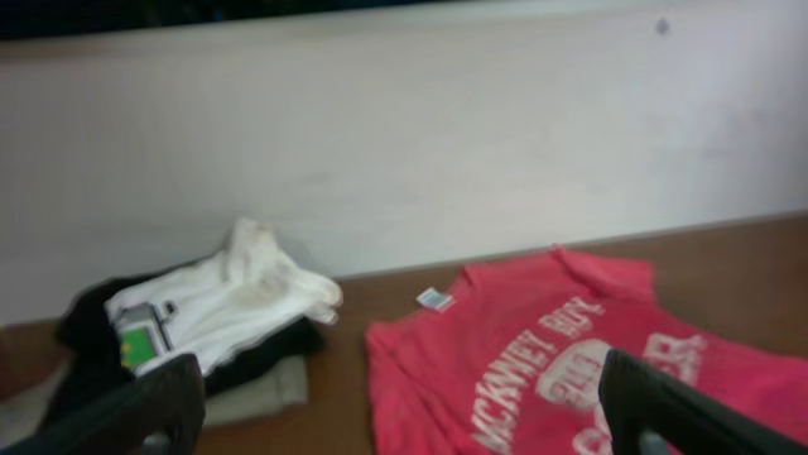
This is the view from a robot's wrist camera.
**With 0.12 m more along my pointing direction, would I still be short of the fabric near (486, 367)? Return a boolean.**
true

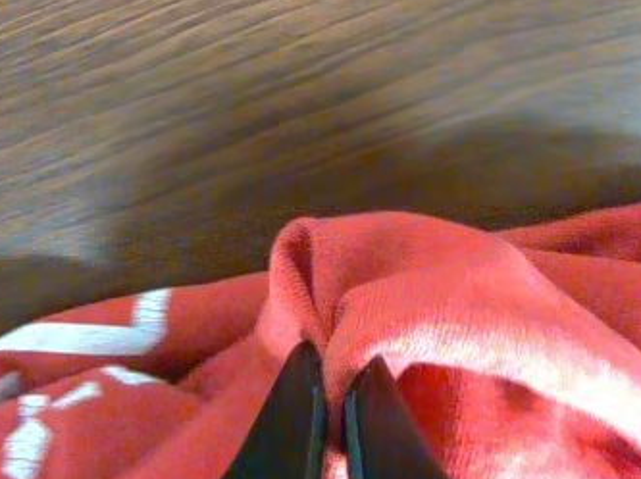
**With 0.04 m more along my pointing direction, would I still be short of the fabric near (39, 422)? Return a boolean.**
false

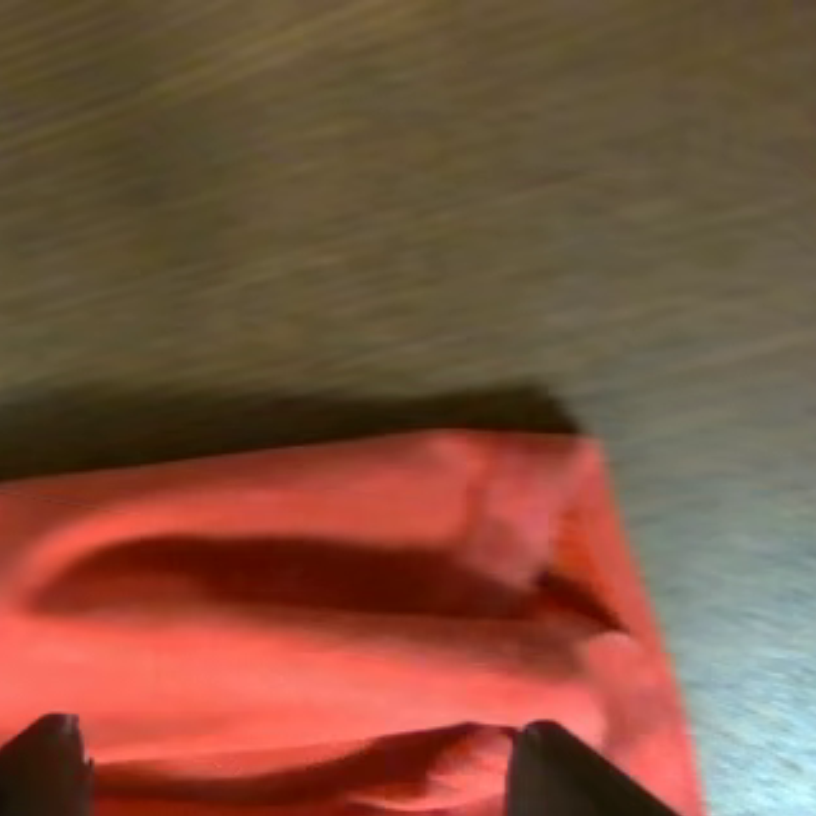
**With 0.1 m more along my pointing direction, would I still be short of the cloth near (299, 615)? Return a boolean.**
false

